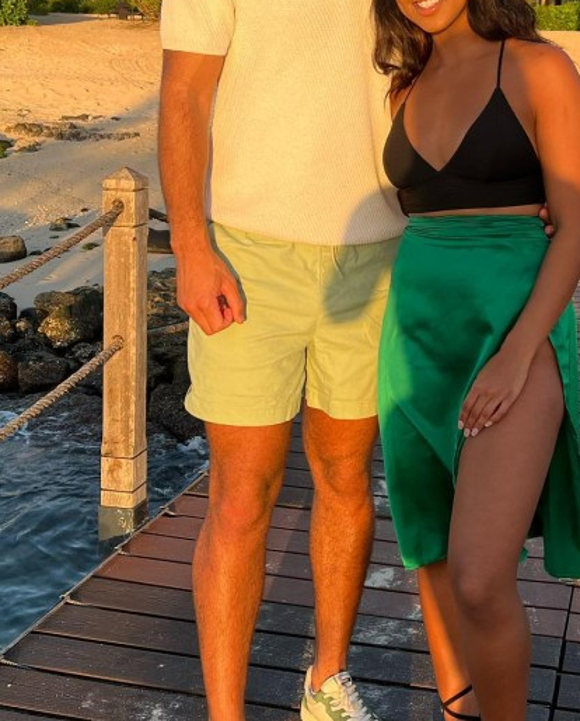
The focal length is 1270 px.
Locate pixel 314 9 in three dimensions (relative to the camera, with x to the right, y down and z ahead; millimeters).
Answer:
(48, -694, 2476)

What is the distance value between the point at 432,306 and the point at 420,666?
1.30 meters

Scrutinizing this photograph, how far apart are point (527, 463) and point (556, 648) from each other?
1.37 m

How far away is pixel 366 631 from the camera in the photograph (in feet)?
11.7

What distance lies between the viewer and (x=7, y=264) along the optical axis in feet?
44.0

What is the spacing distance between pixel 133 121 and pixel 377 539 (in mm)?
19781

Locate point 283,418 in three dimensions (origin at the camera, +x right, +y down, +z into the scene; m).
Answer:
(-0.01, 0.12, 2.59)

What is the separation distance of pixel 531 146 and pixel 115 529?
2.67 metres

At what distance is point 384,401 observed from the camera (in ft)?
8.17

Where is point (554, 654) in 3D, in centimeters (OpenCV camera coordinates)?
(70, 78, 338)

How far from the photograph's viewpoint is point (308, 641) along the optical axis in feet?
11.4

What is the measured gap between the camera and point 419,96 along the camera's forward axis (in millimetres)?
2449

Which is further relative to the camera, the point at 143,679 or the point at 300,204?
the point at 143,679

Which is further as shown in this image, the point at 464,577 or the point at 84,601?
the point at 84,601

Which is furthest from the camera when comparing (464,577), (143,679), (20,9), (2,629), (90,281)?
(20,9)

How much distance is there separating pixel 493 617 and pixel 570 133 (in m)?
0.86

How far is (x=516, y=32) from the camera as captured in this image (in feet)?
7.75

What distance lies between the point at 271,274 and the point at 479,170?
0.49m

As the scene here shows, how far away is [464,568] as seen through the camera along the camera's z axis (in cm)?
219

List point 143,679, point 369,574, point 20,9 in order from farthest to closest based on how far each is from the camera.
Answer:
1. point 20,9
2. point 369,574
3. point 143,679

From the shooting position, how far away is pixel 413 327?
7.95ft

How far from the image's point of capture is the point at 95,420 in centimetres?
884

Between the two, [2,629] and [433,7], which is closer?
[433,7]
